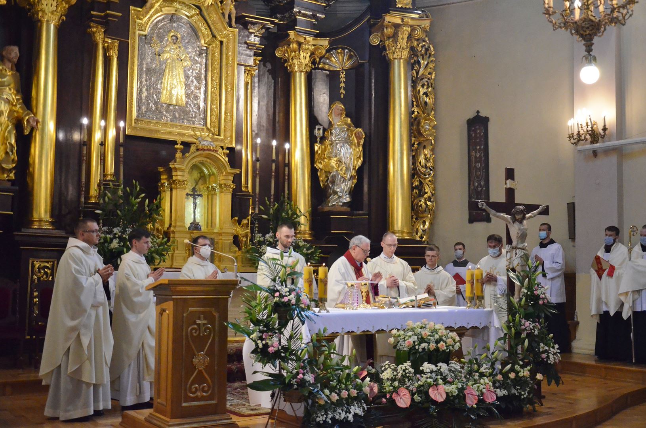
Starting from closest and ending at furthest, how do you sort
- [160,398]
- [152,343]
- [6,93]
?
[160,398] < [152,343] < [6,93]

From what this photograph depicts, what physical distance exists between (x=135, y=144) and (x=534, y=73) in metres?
6.21

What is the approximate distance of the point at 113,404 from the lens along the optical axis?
22.2 feet

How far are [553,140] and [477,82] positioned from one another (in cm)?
177

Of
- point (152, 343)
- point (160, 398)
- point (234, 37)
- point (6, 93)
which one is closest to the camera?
point (160, 398)

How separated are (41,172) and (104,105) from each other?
1.41 metres

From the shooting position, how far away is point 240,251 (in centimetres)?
1027

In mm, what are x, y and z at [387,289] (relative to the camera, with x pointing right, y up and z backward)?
(659, -775, -7320)

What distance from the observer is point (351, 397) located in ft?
17.1

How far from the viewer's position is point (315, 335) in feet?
17.4

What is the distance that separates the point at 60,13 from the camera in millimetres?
9109

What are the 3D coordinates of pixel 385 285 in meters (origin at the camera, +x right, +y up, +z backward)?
(0.63, -0.72, -7.26)

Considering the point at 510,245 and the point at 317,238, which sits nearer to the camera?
the point at 510,245

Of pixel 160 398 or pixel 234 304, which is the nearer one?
pixel 160 398

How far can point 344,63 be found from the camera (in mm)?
11766

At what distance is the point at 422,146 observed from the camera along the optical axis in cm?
1215

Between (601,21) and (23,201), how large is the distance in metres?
7.03

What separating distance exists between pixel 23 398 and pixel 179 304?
2804 mm

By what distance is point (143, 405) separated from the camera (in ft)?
21.5

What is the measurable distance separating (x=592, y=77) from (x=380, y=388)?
4014 mm

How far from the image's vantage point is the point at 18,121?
8.90 m

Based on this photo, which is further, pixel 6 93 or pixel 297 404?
pixel 6 93

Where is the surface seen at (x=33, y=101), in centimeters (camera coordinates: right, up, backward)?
(-363, 141, -898)
